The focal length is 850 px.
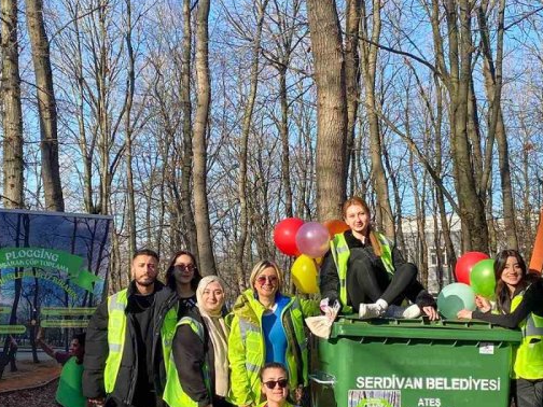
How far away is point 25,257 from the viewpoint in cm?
551

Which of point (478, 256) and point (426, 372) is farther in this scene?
point (478, 256)

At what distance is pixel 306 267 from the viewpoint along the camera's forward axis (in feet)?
21.8

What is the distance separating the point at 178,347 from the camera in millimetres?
4967

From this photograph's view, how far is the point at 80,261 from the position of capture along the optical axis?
5689 mm

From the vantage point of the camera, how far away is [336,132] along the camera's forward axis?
7645 mm

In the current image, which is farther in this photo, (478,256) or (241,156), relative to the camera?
(241,156)

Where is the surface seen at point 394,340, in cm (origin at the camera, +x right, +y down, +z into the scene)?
(73, 81, 504)

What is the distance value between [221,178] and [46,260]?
31.5 metres

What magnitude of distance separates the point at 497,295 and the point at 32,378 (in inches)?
125

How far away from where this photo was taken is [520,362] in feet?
18.6

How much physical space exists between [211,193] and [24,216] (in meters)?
32.6

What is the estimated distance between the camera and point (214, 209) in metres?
38.7

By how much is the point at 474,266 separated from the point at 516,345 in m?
1.77

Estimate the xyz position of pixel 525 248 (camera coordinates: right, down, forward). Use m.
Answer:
(10.61, 1.87, 35.62)

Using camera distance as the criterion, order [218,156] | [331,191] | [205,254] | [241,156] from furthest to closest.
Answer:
[218,156]
[241,156]
[205,254]
[331,191]

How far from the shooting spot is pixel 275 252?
3538 centimetres

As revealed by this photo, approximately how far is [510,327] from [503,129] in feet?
62.4

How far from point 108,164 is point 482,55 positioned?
1518 cm

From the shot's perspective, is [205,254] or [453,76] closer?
[453,76]

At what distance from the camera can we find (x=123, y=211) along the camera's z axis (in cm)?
3691

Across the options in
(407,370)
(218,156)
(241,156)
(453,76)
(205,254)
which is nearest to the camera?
(407,370)

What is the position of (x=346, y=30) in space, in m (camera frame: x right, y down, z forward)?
(0.99, -2.30, 11.36)
